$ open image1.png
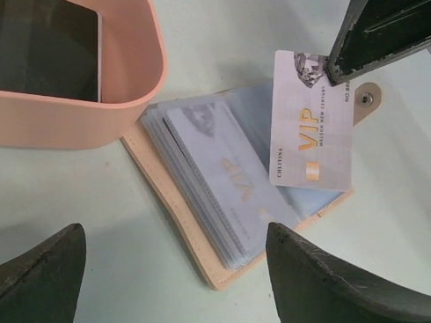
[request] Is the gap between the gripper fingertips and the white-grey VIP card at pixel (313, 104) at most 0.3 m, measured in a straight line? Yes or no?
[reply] yes
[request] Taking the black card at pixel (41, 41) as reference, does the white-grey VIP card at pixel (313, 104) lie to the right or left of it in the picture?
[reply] right
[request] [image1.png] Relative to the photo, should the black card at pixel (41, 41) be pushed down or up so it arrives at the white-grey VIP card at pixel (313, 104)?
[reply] down
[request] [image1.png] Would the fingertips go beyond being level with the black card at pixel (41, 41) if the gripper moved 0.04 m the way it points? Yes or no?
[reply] no
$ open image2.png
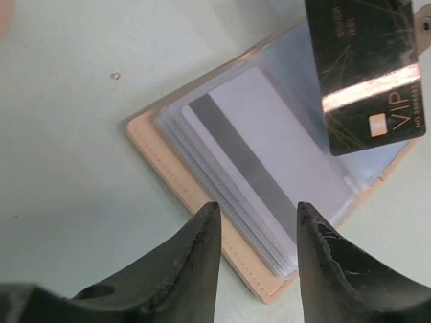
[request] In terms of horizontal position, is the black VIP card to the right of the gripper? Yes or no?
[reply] yes
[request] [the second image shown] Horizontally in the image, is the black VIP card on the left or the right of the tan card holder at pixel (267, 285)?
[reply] right
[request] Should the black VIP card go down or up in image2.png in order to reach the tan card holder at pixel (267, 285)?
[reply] down
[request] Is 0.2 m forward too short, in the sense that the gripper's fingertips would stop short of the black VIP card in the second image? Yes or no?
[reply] no
